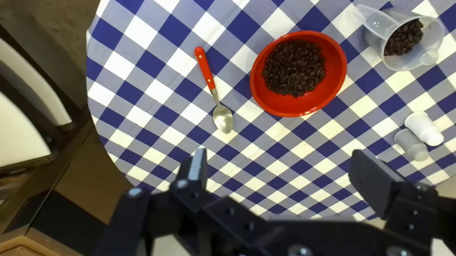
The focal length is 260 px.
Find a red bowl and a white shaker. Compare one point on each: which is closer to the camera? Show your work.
Red bowl: at (333, 89), depth ≈ 46.5 cm
White shaker: at (424, 128), depth ≈ 51.6 cm
Comparison: 46.5 < 51.6
Closer to the camera: red bowl
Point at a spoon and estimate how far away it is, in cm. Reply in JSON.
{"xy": [217, 101], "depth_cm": 53.1}
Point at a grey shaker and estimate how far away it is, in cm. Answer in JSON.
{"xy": [411, 143], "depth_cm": 53.6}
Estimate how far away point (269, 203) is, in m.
0.738
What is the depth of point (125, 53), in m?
0.471
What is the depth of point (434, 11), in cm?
42.9
